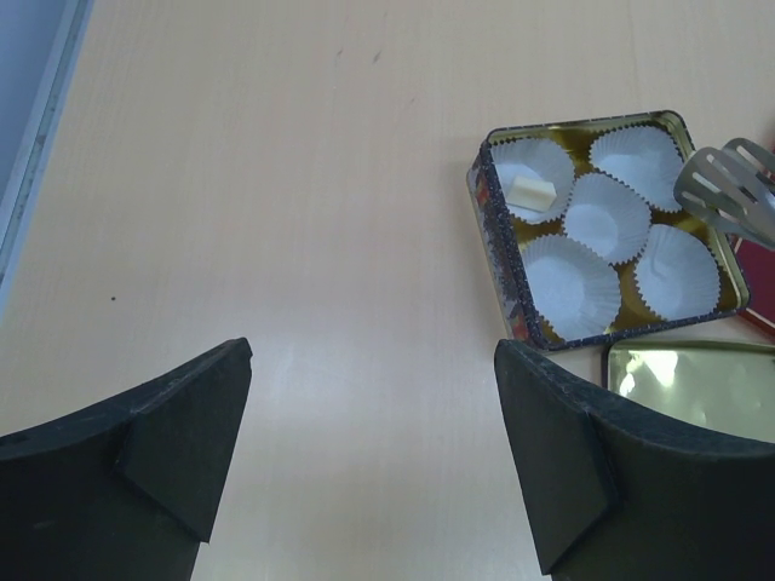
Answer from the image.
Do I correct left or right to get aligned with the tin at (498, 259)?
Right
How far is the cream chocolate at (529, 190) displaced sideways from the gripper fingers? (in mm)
Right: 117 millimetres
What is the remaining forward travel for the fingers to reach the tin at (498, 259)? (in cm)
16.6 centimetres
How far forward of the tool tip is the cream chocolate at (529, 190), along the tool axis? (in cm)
22.1 centimetres
